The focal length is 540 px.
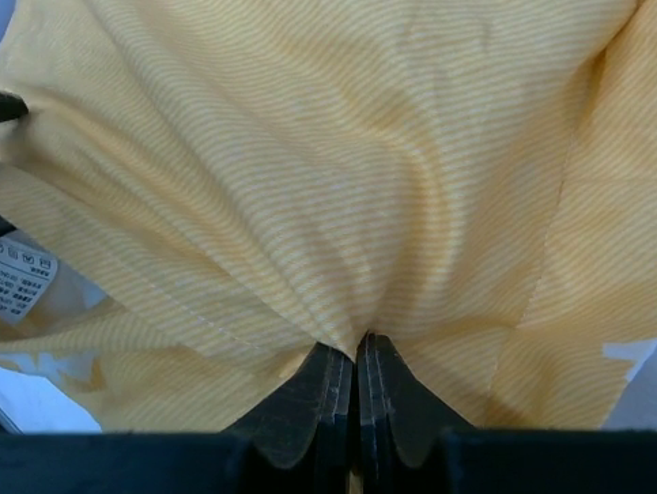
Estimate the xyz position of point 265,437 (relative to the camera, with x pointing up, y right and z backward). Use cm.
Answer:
(-2.7, -0.9, -7.4)

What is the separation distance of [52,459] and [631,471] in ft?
0.11

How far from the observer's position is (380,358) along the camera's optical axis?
0.12 m

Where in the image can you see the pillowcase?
(333,123)

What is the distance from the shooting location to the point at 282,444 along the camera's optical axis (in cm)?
7.1

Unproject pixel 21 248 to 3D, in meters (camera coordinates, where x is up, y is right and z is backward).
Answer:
(-0.001, -0.109, -0.194)

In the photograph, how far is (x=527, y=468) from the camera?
30mm

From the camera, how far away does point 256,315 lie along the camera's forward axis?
143 millimetres

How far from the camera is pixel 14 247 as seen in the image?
195 mm

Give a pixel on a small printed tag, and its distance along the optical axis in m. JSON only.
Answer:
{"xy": [10, 286], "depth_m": 0.195}

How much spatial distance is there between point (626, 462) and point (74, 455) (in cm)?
3.3

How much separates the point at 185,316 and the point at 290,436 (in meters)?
0.08

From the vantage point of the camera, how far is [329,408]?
0.09 meters

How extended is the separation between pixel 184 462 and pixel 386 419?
2.18 inches

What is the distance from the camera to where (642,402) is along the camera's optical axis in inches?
9.30

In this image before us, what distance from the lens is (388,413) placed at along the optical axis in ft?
0.28
